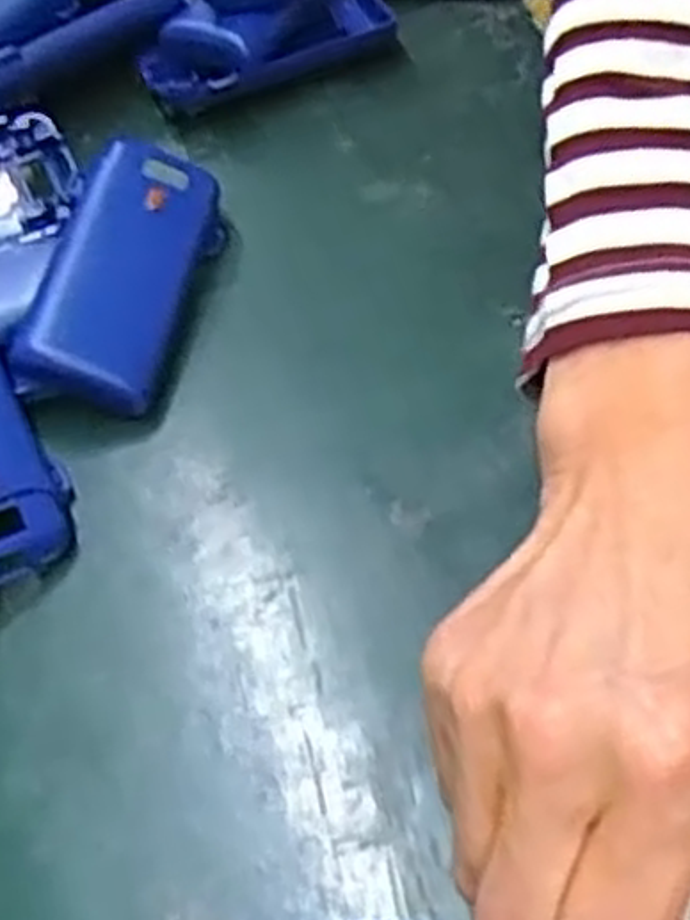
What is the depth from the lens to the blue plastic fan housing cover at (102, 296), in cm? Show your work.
Edges: (170, 152), (71, 396)
Physical size across the view ~ 8.4 cm
Size in pixels = sqrt((170 - 71)**2 + (396 - 152)**2) = 263 px
Focal length ~ 1210 px
Distance from the camera = focal length * physical size / size in pixels = 1210 * 8.4 / 263 = 38.6 cm
